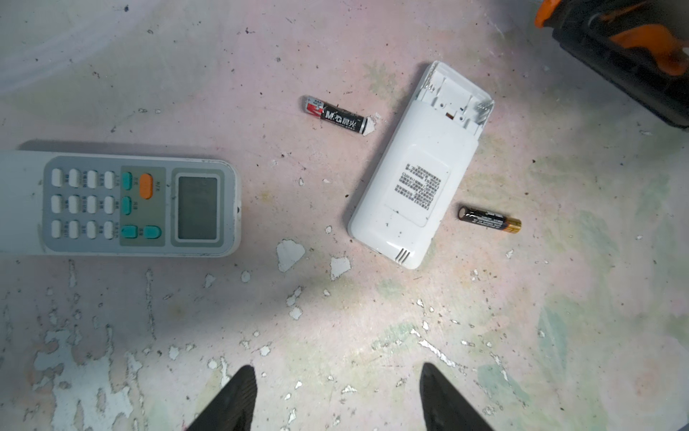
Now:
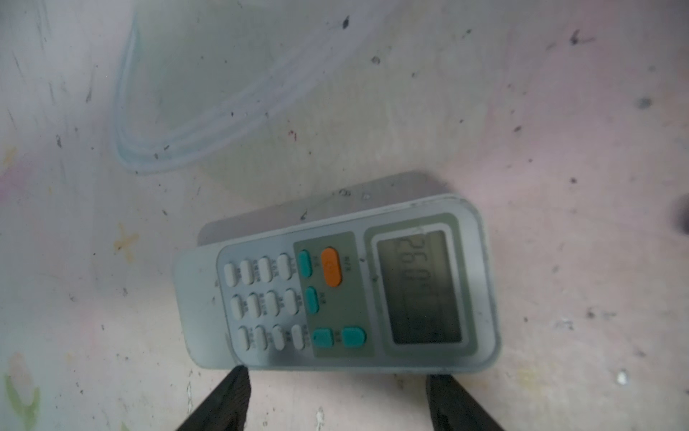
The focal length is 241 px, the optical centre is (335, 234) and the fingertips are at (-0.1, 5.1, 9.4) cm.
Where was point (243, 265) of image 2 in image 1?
[72, 172]
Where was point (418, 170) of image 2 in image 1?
[187, 93]
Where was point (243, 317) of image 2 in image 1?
[61, 212]
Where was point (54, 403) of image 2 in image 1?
out of view
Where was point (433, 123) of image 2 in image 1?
[190, 67]
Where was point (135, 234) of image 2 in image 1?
out of view
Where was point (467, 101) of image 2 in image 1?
[206, 56]
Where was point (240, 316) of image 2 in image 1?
[59, 211]
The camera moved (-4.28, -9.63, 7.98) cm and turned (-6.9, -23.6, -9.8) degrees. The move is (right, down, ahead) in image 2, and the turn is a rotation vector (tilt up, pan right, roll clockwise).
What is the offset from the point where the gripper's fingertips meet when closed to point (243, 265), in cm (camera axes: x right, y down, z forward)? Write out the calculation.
Same point in image 1: (72, 172)
Lens distortion: small
With the camera's turn undone = (72, 172) rotated by (6.9, 23.6, 9.8) degrees = (234, 133)
Parallax in y = 133 - 265 = -132 px
Pixels from centre = 133 - 234 = -101 px
Depth = (focal length * move down - pixels from centre * move ahead) / parallax = (241 * (-9.63) - (-101) * 7.98) / (-132) = (-2320.83 - (-805.98)) / (-132) = -1514.85 / (-132) = 11.5 cm
Right of the camera ~ -4.3 cm
Down from the camera ~ 1.3 cm
Offset = (right, down, depth) - fingertips = (-4.3, 1.3, 11.5) - (-0.1, 5.1, 9.4) = (-4.2, -3.8, 2.1) cm
Between the fingers? no
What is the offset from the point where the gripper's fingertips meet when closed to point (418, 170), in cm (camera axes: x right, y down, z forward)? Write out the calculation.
Same point in image 1: (187, 93)
Lens distortion: small, but non-square pixels can throw off triangulation
Depth ~ 9.2 cm
Right of the camera ~ 3.2 cm
Down from the camera ~ -2.3 cm
Offset = (right, down, depth) - fingertips = (3.2, -2.3, 9.2) - (-0.1, 5.1, 9.4) = (3.3, -7.4, -0.2) cm
Between the fingers? no
